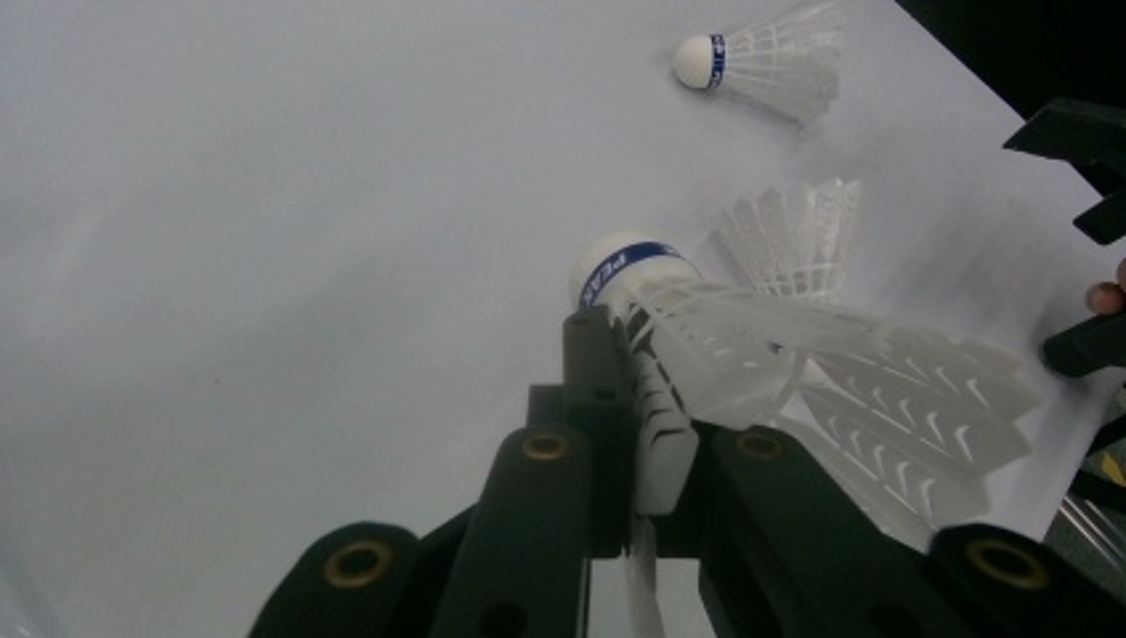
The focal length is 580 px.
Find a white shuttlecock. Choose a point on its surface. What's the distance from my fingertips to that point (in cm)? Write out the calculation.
Where the fingertips would meet: at (612, 357), depth ~ 11.4 cm
White shuttlecock: at (771, 59), depth ~ 29.1 cm
Forward = object depth - fingertip depth = 29.1 - 11.4 = 17.7 cm
Right of the fingertips ~ 9.6 cm
Down from the fingertips ~ -13.9 cm
Total distance = sqrt(forward**2 + right**2 + down**2) = sqrt(17.7**2 + 9.6**2 + (-13.9)**2) = 24.5 cm
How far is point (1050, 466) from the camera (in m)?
0.281
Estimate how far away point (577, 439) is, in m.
0.071
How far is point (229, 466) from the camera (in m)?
0.179
